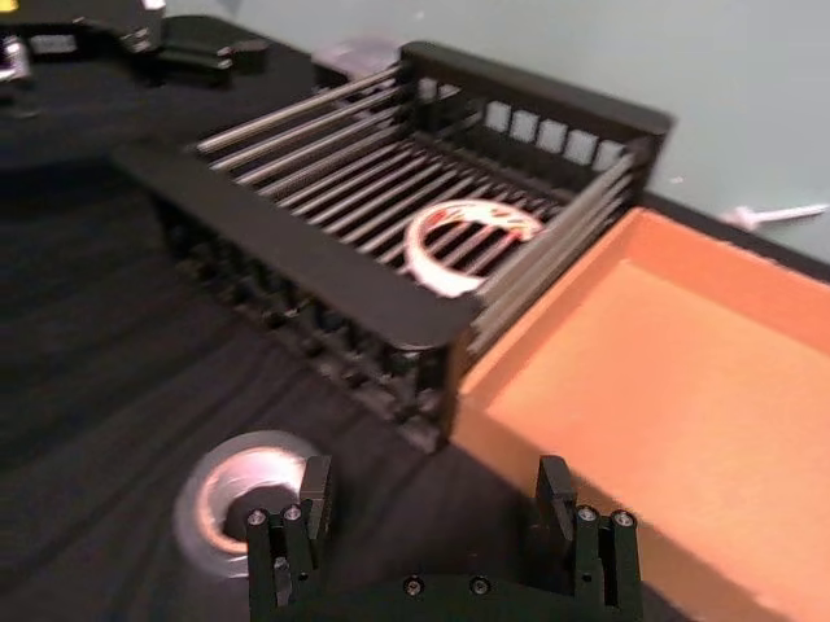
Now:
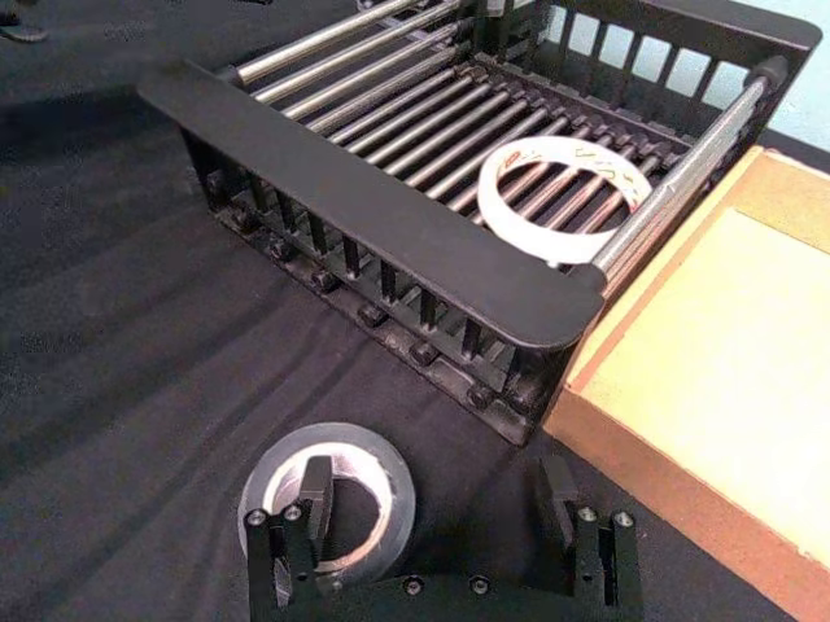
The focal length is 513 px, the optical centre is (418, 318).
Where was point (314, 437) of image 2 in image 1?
[247, 443]
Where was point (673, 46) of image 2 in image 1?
[568, 127]
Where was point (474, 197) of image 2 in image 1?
[402, 250]
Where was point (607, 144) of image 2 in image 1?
[522, 206]
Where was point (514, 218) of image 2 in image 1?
[435, 266]
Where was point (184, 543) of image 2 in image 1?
[127, 542]
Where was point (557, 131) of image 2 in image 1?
[480, 195]
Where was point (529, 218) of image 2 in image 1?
[452, 266]
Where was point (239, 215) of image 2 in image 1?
[197, 265]
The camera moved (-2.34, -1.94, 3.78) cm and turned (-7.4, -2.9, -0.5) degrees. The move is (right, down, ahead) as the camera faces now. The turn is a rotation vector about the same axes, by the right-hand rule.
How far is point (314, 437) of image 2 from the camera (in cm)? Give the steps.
In image 1: (247, 443)
Lens distortion: small
Without the rotation = (247, 443) rotated by (7.4, 2.9, 0.5) degrees = (278, 372)
Shift in y = 372 - 437 = -65 px
Pixels from centre = 372 - 318 = 54 px
Depth = (focal length × move down - pixels from centre × move ahead) / shift = (513 × (-1.94) - 54 × 3.78) / (-65) = (-995.22 - 204.12) / (-65) = -1199.34 / (-65) = 18.5 cm
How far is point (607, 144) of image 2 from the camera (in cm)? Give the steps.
In image 1: (522, 206)
Lens distortion: small
Without the rotation = (522, 206) rotated by (7.4, 2.9, 0.5) degrees = (555, 133)
Shift in x = 555 - 607 = -52 px
Pixels from centre = 555 - 418 = 137 px
Depth = (focal length × move right - pixels from centre × move ahead) / shift = (513 × (-2.34) - 137 × 3.78) / (-52) = (-1200.42 - 517.86) / (-52) = -1718.28 / (-52) = 33.0 cm
